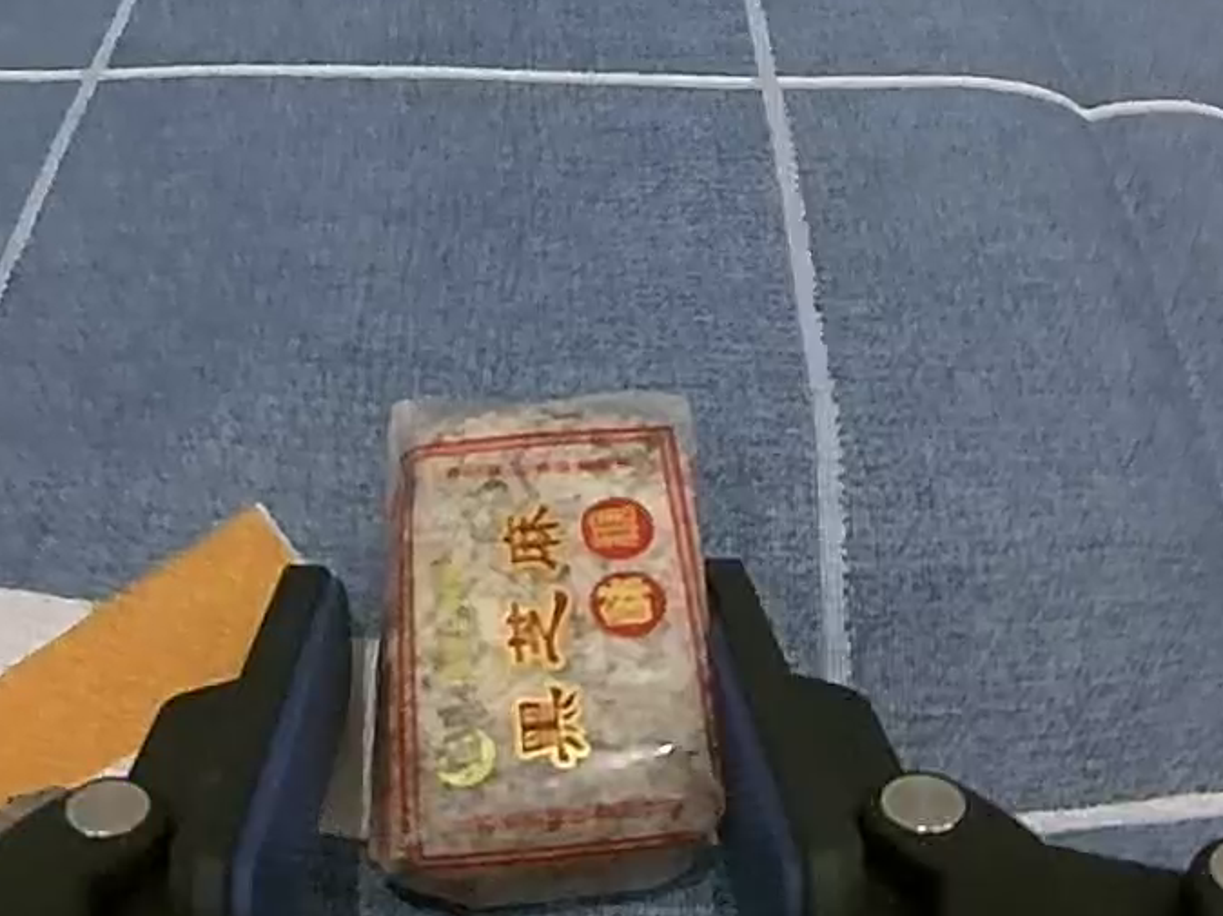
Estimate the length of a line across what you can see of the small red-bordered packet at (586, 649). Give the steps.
Physical span ≈ 3.2 cm
Edges: (381, 658), (706, 645)
Apparent span = √((706 - 381)² + (658 - 645)²) = 325 px
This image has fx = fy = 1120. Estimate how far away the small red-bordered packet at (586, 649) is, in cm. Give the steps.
Distance from the camera = focal length × physical span / apparent span = 1120 × 3.2 / 325 = 11.0 cm
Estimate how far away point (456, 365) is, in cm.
15.3
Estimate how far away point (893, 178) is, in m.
0.173
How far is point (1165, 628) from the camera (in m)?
0.119
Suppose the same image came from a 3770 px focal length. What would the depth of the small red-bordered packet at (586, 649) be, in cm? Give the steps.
Distance from the camera = focal length × physical span / apparent span = 3770 × 3.2 / 325 = 37.1 cm
